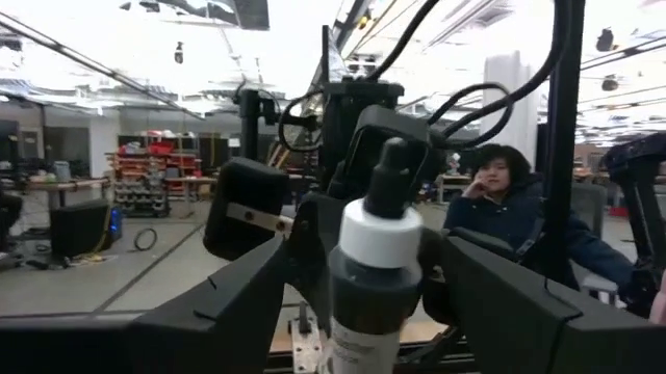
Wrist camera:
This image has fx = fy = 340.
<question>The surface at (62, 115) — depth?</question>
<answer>4.54 meters</answer>
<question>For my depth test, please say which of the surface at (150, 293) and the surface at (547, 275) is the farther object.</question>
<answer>the surface at (150, 293)</answer>
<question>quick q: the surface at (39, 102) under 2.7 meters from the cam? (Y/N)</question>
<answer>N</answer>
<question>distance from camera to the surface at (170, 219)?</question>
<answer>5.18 meters</answer>
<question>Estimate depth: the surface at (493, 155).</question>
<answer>1.52 meters</answer>
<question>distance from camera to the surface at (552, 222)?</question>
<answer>0.56 meters</answer>
